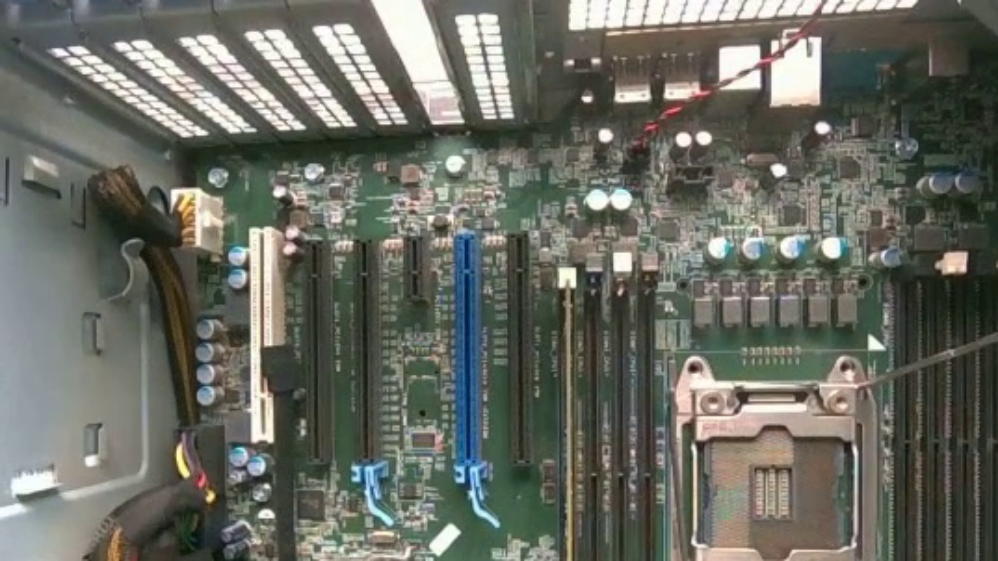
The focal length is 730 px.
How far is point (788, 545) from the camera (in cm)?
27.5
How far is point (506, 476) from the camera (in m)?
0.293
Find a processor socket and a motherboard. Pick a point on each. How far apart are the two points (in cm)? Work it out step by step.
Processor socket: at (775, 472), depth: about 27.8 cm
Motherboard: at (595, 352), depth: about 28.4 cm
Difference across the image: about 8.2 cm
Depth difference = 28.4 - 27.8 = 0.6 cm
Straight-line distance = sqrt(difference across the image^2 + depth difference^2) = sqrt(8.2^2 + 0.6^2) = 8.2 cm
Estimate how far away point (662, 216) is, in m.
0.284
